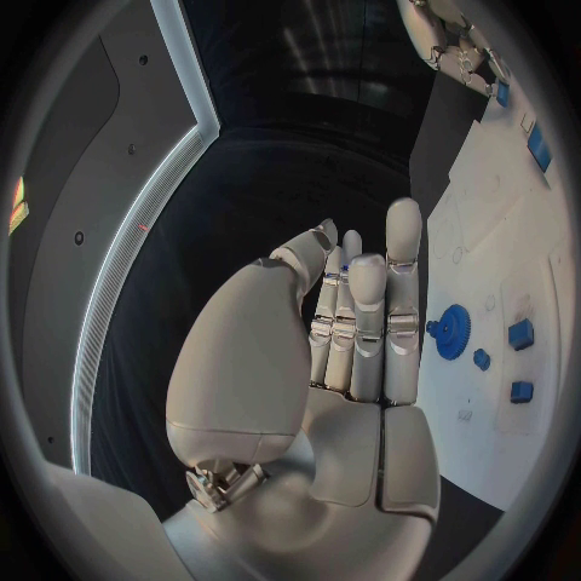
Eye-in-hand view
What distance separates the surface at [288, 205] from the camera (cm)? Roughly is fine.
About 82 centimetres
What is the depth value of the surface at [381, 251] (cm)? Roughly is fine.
About 65 centimetres
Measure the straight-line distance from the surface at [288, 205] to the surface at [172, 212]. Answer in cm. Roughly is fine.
About 95 centimetres
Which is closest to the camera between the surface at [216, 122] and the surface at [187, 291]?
The surface at [187, 291]
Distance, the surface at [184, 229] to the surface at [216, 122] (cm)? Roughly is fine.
About 105 centimetres
